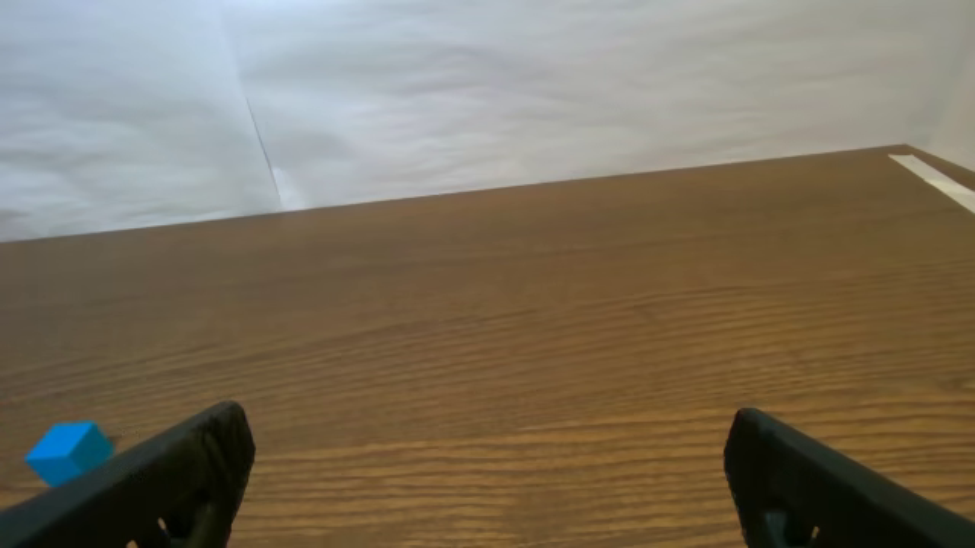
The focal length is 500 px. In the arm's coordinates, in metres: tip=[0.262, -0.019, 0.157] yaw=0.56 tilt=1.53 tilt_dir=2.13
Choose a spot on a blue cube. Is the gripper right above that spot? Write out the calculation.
Blue cube: pixel (67, 451)
Where the gripper would land: below the picture
Offset right in the picture ≈ -0.268 m
Offset up in the picture ≈ 0.129 m
Picture right, in the arm's axes = (cos(yaw), sin(yaw)) = (cos(0.56), sin(0.56)) = (0.847, 0.531)
Picture up, in the arm's axes = (-sin(yaw), cos(yaw)) = (-0.531, 0.847)
Move = offset right × picture right + offset up × picture up = -0.268 × (0.847, 0.531) + 0.129 × (-0.531, 0.847) = (-0.295, -0.033) m
Goal = tip + move = (0.262, -0.019) + (-0.295, -0.033) = (-0.033, -0.052) m
Length of the move = √((-0.295)² + (-0.033)²) = 0.297 m
Lined up (within 0.02 m)? 0.297 ≥ 0.02, so no
